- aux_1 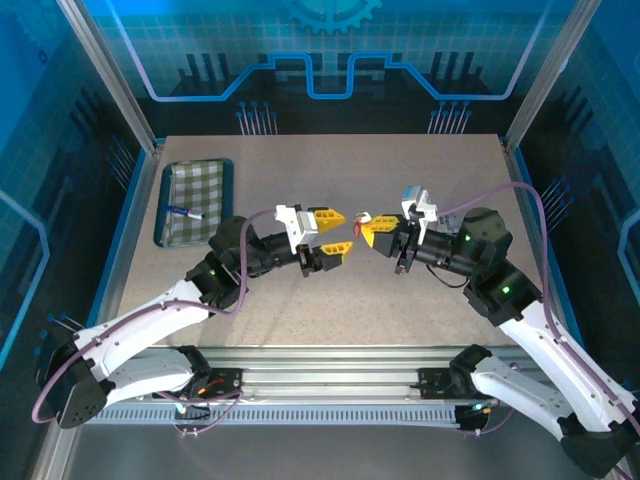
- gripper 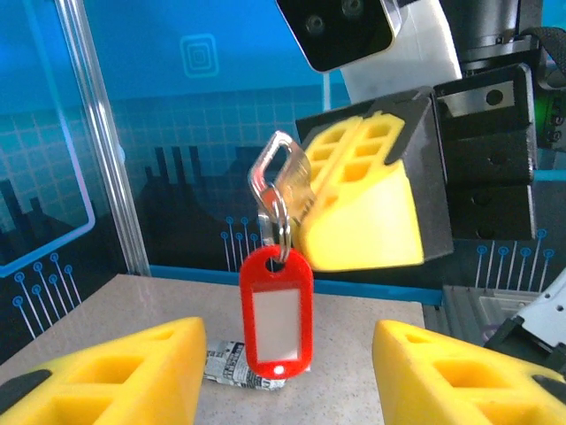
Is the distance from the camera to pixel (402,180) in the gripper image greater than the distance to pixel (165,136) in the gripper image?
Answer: no
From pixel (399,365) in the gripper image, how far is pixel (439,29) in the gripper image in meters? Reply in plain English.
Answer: Straight-line distance, pixel (399,365) in the gripper image to pixel (439,29) in the gripper image: 0.133 m.
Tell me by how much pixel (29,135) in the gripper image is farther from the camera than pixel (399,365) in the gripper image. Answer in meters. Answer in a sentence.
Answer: The additional distance from the camera to pixel (29,135) in the gripper image, beyond pixel (399,365) in the gripper image, is 0.552 m.
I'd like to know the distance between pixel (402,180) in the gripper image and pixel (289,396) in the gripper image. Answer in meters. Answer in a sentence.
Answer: In the real scene, pixel (402,180) in the gripper image and pixel (289,396) in the gripper image are separated by 0.471 m, point to point.
